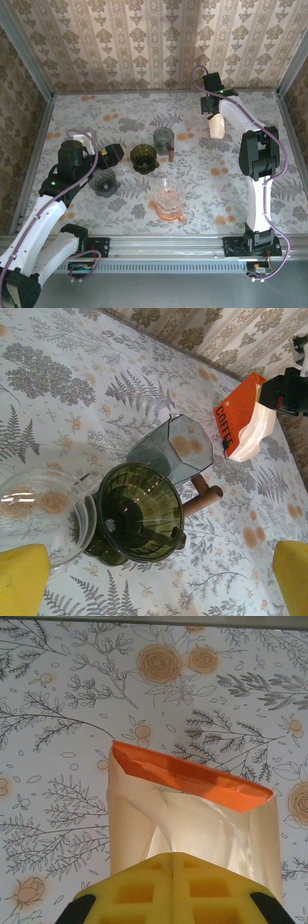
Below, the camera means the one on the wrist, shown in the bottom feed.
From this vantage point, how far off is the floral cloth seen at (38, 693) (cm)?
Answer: Approx. 21.4 centimeters
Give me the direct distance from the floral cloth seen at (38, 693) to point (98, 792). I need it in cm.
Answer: Approx. 9.8 centimeters
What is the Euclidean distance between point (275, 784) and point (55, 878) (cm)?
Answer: Approx. 19.3 centimeters
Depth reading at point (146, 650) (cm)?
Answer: Approx. 22.7 centimeters
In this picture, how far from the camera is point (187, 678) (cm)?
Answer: Approx. 22.4 centimeters
